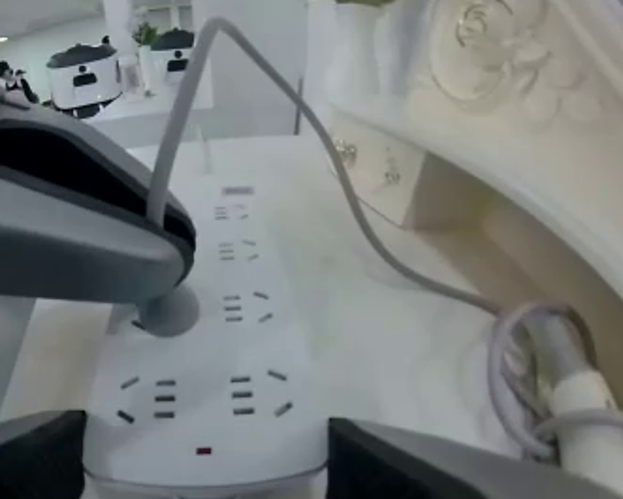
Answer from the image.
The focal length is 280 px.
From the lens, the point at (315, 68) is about 0.717 m away.
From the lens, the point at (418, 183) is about 0.251 m away.
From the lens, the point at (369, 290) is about 0.203 m away.
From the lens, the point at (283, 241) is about 0.231 m away.
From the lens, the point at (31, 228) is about 0.060 m away.
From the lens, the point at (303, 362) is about 0.114 m away.
